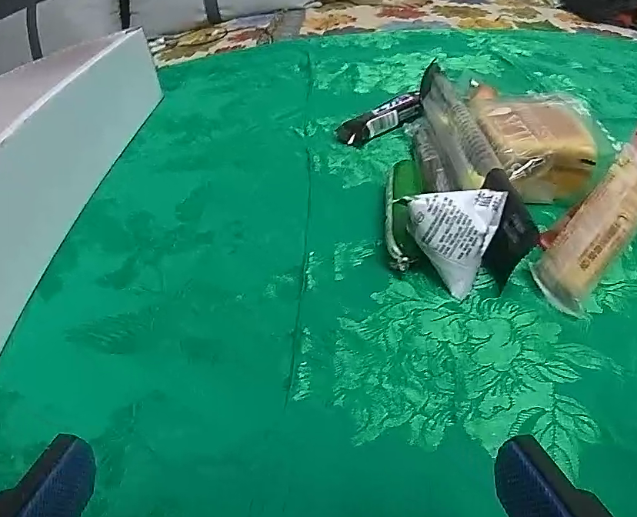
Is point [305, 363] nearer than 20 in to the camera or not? yes
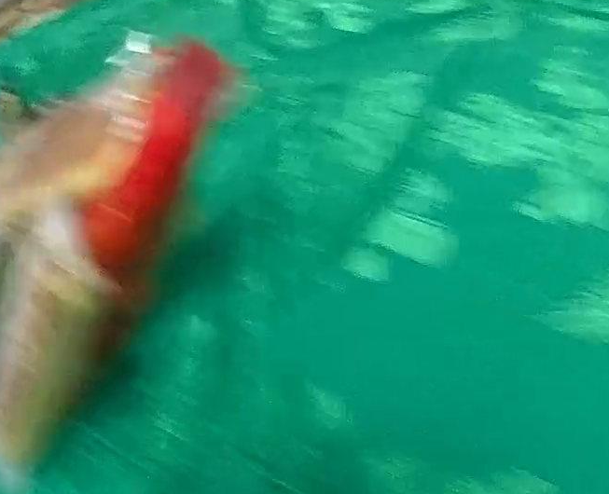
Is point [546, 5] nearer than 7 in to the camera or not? no
